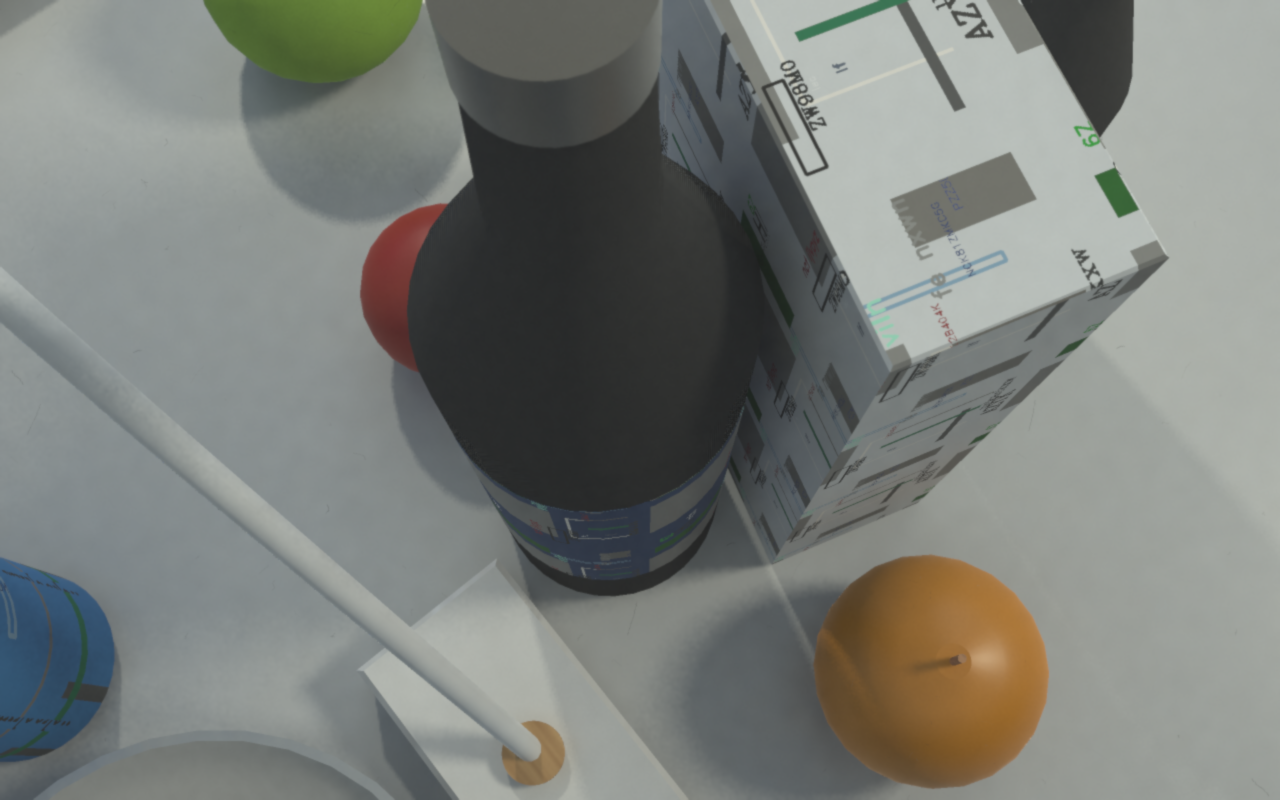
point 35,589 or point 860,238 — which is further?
point 35,589

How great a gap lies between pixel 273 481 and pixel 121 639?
0.240 ft

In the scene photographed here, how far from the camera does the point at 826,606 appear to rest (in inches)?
17.05

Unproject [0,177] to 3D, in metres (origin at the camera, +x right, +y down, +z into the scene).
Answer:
(-0.245, -0.085, 0.480)

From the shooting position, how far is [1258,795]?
415 mm

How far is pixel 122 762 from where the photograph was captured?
374 mm

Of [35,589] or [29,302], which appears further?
[35,589]

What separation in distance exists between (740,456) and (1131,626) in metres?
0.149

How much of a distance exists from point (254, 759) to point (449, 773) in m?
0.060

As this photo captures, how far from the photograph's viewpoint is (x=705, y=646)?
1.409ft

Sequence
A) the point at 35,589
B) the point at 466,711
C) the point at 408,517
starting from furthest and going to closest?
the point at 408,517 > the point at 35,589 > the point at 466,711

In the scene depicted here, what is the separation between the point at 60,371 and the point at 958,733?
256 millimetres

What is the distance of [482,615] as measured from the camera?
1.338 feet

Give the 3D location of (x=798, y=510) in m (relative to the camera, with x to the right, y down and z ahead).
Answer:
(0.045, 0.031, 0.353)

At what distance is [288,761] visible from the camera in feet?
1.258

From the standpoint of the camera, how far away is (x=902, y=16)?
243 mm

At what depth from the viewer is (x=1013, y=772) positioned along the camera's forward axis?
0.417m
